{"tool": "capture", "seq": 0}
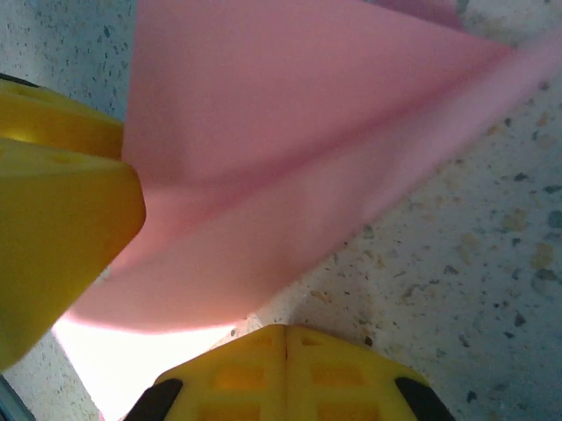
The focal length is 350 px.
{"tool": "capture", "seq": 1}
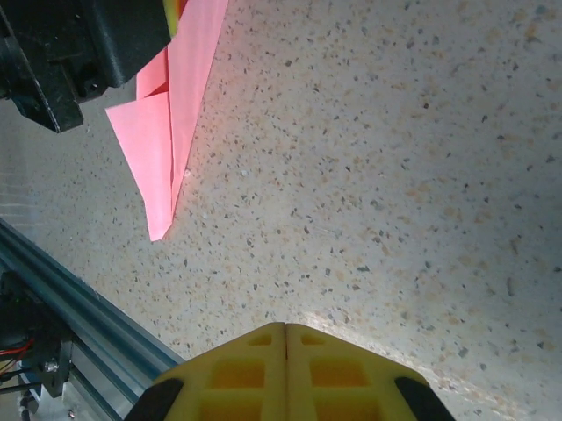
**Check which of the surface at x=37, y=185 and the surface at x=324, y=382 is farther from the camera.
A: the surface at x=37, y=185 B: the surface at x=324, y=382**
A

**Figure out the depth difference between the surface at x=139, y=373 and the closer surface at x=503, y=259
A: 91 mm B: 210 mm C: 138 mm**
C

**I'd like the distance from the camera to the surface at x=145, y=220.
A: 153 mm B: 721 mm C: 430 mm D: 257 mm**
D

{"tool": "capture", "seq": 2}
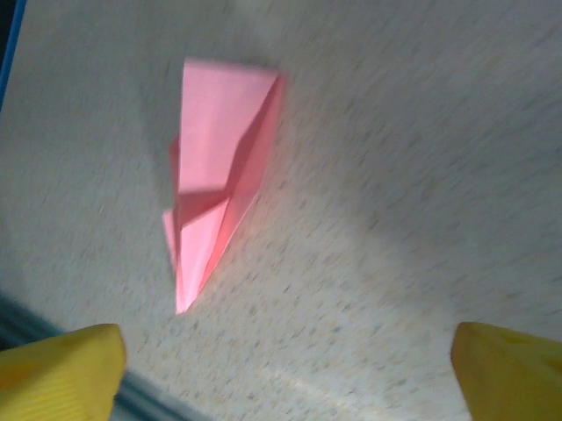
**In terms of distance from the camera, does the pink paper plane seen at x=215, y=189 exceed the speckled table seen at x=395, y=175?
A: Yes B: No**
A

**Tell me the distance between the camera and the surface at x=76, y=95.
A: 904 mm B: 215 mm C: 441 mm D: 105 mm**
C

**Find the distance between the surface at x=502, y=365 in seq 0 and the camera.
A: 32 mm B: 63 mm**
B

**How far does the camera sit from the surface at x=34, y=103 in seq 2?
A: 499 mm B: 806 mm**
A

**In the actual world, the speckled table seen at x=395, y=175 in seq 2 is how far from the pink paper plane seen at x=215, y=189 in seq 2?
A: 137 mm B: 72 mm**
A

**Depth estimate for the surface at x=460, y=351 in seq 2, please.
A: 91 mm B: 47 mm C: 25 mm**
A

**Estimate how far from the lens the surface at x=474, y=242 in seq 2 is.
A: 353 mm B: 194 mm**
B

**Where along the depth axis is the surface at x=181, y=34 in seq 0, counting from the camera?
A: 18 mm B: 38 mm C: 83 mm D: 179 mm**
C

